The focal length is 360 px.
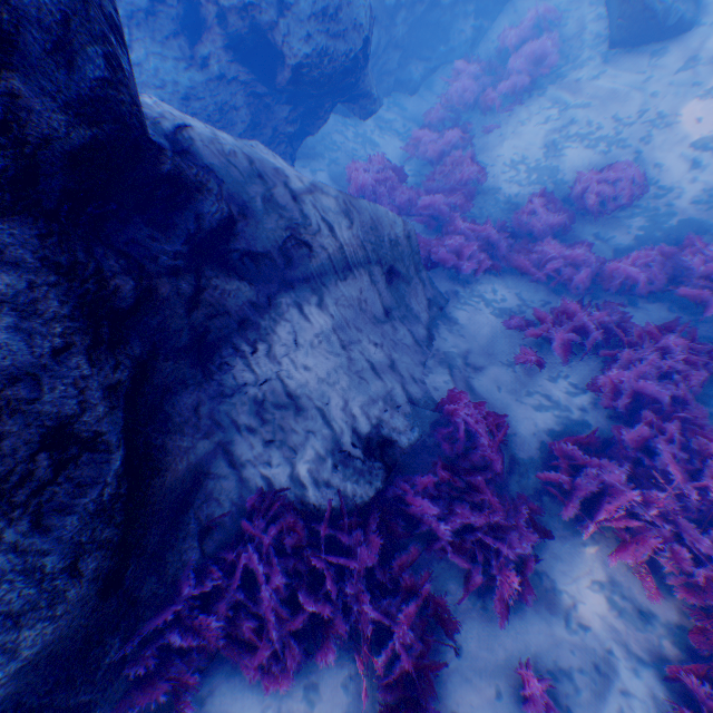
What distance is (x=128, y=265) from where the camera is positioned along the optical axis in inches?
126

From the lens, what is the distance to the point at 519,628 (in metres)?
3.82

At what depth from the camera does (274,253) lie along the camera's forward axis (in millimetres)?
4617

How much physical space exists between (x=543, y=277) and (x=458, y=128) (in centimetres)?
575

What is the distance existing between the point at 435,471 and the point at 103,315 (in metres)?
3.90

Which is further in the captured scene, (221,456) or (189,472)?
(221,456)

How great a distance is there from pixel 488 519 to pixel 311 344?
115 inches

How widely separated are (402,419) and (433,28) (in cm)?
1315

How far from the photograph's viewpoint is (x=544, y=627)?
12.6 ft

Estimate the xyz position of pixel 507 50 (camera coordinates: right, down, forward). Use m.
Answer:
(4.45, -9.01, 10.51)

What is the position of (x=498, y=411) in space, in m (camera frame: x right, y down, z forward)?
(2.13, 0.83, 5.34)

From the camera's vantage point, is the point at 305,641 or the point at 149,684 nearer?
the point at 149,684

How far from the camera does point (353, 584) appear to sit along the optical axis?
3.55m

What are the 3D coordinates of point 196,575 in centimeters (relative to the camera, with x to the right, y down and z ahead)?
(-151, 207, 337)

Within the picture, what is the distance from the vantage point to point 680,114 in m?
7.62

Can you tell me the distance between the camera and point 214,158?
4.21m

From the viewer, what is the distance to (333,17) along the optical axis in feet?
24.1

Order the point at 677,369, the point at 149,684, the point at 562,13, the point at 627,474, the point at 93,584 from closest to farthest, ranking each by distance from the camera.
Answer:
1. the point at 93,584
2. the point at 149,684
3. the point at 627,474
4. the point at 677,369
5. the point at 562,13

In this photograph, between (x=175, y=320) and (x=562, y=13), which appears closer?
(x=175, y=320)

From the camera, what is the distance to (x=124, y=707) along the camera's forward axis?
9.00 ft

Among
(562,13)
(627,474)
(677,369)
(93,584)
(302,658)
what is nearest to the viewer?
(93,584)

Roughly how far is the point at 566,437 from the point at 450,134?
28.8ft

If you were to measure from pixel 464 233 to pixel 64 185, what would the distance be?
711 centimetres
